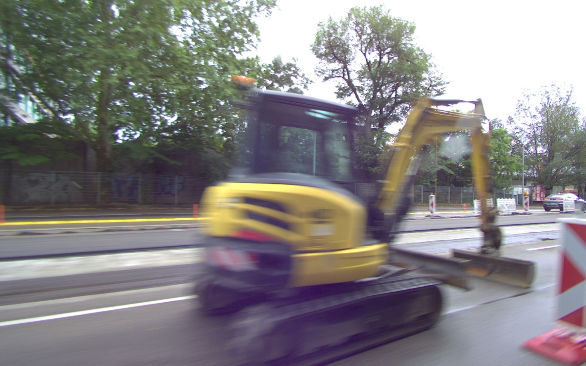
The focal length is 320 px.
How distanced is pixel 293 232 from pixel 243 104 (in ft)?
5.22

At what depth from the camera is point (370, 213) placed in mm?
3893

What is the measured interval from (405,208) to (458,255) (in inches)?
125

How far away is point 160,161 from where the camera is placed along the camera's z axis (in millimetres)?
24775

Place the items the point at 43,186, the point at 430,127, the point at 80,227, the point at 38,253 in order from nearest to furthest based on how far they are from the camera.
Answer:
1. the point at 430,127
2. the point at 38,253
3. the point at 80,227
4. the point at 43,186

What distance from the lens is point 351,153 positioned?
3.90m

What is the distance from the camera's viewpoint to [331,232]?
2992 millimetres

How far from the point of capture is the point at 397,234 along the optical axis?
414 centimetres

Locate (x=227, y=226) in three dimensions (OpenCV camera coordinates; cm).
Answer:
(-60, 39, 299)

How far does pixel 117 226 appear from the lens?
36.6 ft

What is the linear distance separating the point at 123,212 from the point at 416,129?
771 inches

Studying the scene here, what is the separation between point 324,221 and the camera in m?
2.87

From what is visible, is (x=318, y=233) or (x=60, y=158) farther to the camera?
(x=60, y=158)

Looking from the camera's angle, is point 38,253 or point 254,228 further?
point 38,253

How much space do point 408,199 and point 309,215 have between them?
1825 mm

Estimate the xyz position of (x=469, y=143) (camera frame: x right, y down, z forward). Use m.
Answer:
(3.08, -0.65, 5.54)

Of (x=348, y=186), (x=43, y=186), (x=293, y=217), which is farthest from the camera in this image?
(x=43, y=186)

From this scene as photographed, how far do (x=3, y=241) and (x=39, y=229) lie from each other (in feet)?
8.39

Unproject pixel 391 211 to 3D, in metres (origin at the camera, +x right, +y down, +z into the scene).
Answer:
(1.33, 0.37, 4.28)

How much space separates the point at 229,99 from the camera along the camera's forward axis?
3.50 meters

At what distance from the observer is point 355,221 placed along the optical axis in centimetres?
311

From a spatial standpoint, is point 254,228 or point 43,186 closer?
point 254,228

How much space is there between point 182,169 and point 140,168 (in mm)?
3174
